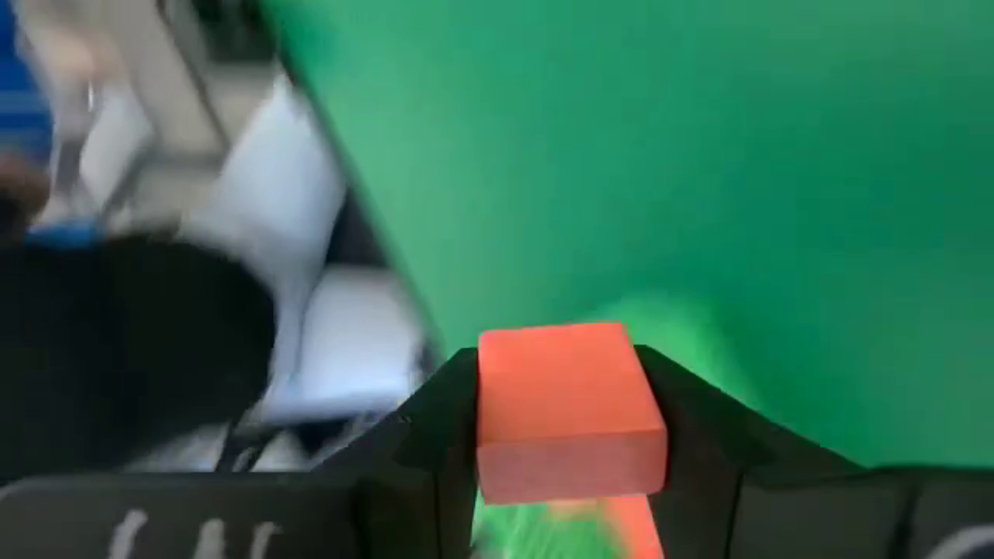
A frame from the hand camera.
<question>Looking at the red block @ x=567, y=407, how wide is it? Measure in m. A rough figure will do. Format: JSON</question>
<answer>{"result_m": 0.03}</answer>
